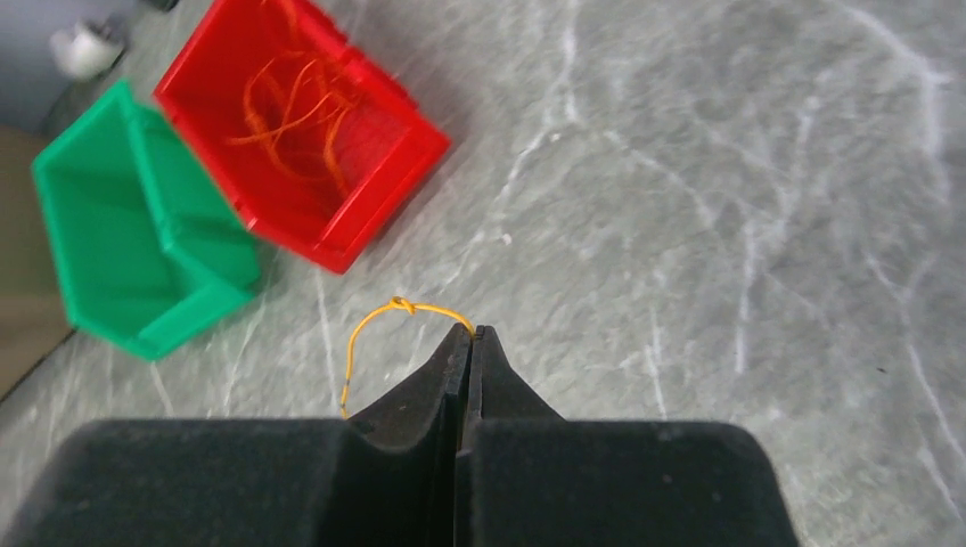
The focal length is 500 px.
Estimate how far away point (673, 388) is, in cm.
28.0
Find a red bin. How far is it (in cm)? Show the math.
Position in the image: (307, 131)
Endpoints: (194, 33), (388, 218)
Apparent size = √((388 - 194)² + (218 - 33)²) = 268 px
Real size ≈ 18.3 cm
Distance = focal length × real size / apparent size = 500 × 18.3 / 268 = 34.1 cm
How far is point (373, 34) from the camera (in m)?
0.374
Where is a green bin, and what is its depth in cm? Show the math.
Position in the image: (129, 291)
Endpoints: (59, 137), (199, 332)
Apparent size = √((199 - 59)² + (332 - 137)²) = 240 px
Real size ≈ 18.6 cm
Distance = focal length × real size / apparent size = 500 × 18.6 / 240 = 38.8 cm
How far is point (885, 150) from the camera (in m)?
0.250
